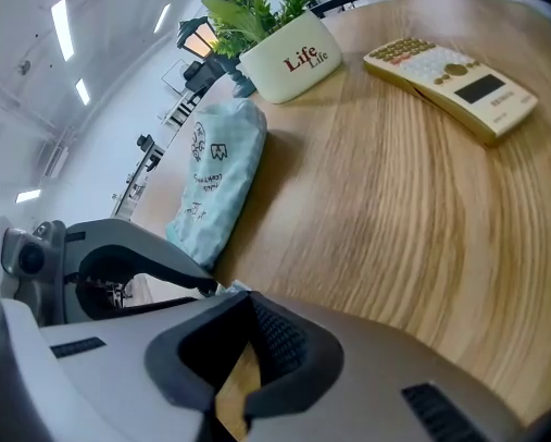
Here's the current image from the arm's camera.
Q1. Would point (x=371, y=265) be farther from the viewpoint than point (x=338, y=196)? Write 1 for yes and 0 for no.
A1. 0

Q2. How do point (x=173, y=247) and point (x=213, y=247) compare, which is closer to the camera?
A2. point (x=173, y=247)

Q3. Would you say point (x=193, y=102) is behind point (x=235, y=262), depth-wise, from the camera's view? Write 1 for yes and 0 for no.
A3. 1

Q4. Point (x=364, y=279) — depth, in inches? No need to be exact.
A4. approx. 3 inches

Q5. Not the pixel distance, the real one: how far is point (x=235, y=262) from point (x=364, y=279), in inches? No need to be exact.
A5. approx. 4 inches

